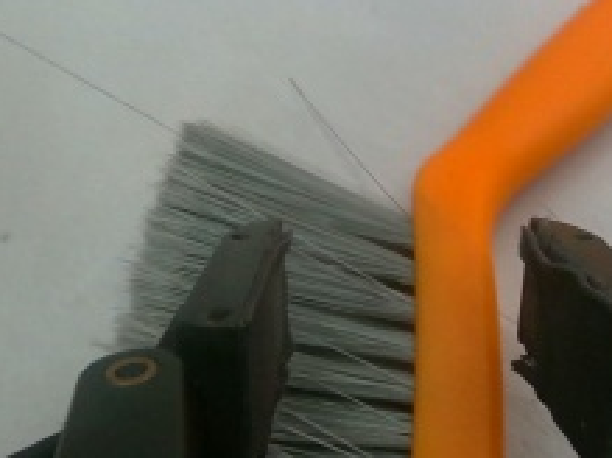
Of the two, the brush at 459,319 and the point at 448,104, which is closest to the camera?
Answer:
brush at 459,319
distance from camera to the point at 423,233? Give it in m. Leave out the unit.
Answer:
0.121
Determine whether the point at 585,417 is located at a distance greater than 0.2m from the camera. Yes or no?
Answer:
no
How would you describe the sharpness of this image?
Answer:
The image is somewhat soft and grainy, with limited fine detail.
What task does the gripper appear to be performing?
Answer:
The gripper appears to be positioned to grasp an orange-handled brush, with its open jaws on either side of the handle.
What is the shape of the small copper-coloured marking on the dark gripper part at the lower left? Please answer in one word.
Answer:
Circular
